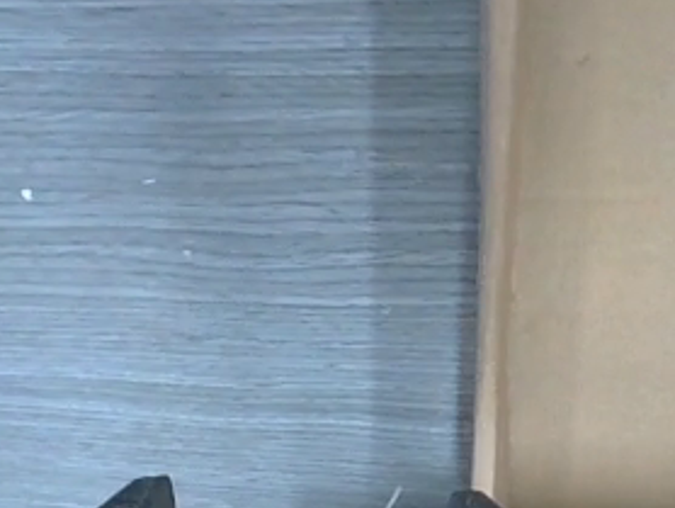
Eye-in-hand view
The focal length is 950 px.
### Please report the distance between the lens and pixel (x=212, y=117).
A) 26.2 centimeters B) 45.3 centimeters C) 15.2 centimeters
A

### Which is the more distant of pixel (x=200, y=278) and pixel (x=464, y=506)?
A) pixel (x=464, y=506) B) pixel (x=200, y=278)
B

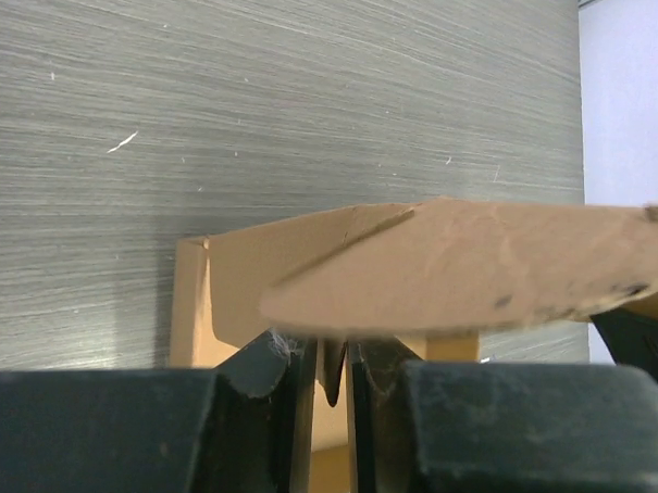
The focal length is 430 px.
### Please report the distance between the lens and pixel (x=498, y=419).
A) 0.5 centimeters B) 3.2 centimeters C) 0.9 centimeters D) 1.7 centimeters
B

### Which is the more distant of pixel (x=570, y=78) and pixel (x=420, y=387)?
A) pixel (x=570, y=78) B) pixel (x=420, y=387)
A

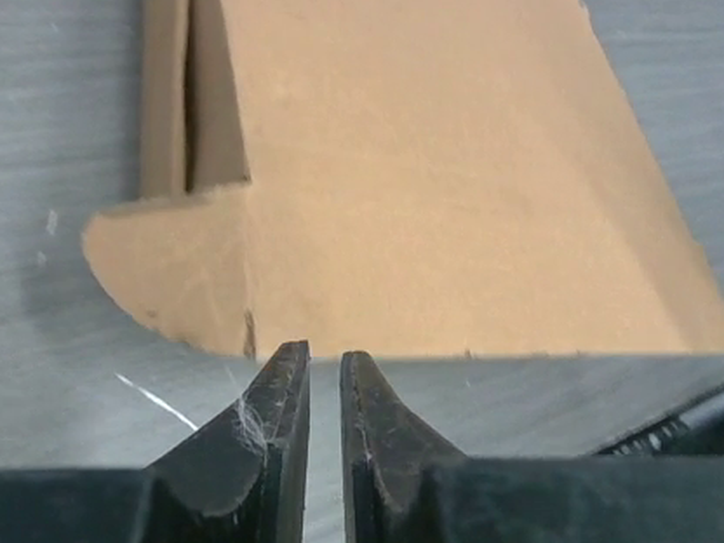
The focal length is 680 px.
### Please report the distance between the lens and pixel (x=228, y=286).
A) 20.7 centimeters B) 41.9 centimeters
A

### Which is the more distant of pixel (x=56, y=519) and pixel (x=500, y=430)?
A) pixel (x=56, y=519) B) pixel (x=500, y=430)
B

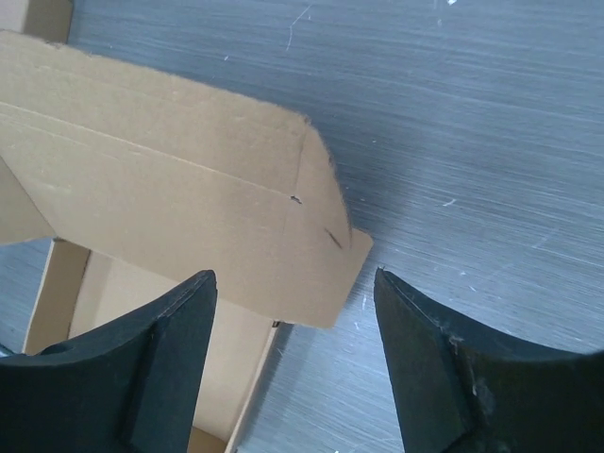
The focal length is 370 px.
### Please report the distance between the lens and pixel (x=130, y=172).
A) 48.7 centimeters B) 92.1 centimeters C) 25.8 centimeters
C

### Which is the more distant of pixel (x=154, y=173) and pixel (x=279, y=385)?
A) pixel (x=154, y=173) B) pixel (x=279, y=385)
B

